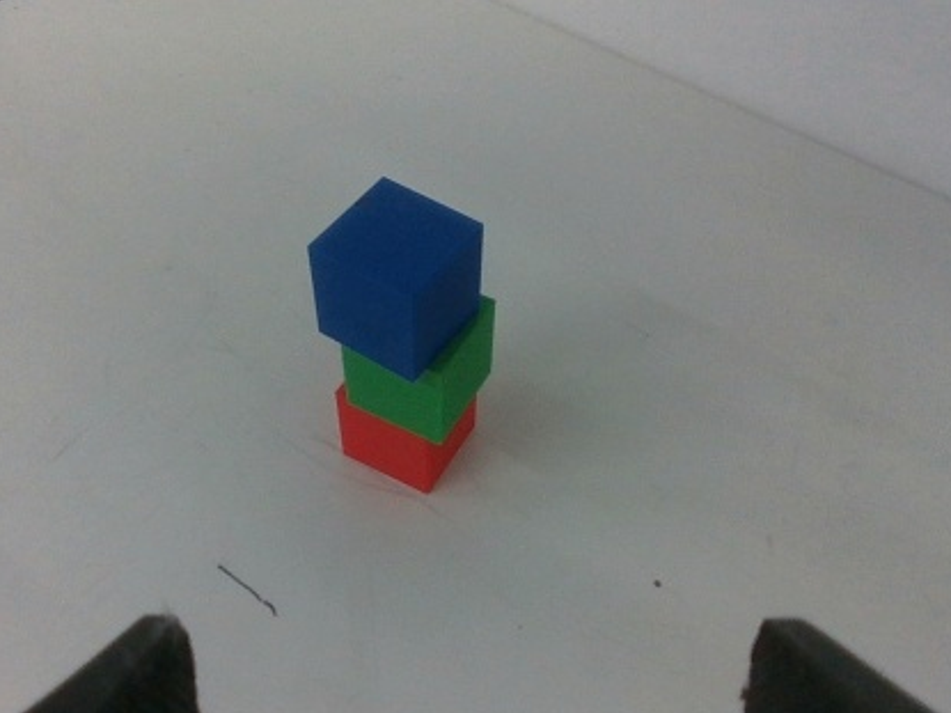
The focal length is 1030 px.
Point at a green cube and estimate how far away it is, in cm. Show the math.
Pixel: (425, 402)
Endpoints: (359, 406), (492, 357)
Size in pixels = sqrt((492 - 359)^2 + (406 - 357)^2) = 142 px
Actual size: about 6.5 cm
Distance = focal length * actual size / size in pixels = 1030 * 6.5 / 142 = 47.1 cm
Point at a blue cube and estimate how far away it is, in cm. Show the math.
Pixel: (399, 251)
Endpoints: (357, 348), (431, 201)
Size in pixels = sqrt((431 - 357)^2 + (348 - 201)^2) = 165 px
Actual size: about 6.7 cm
Distance = focal length * actual size / size in pixels = 1030 * 6.7 / 165 = 41.8 cm
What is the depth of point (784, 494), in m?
0.507
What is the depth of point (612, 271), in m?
0.601
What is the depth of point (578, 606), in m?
0.471
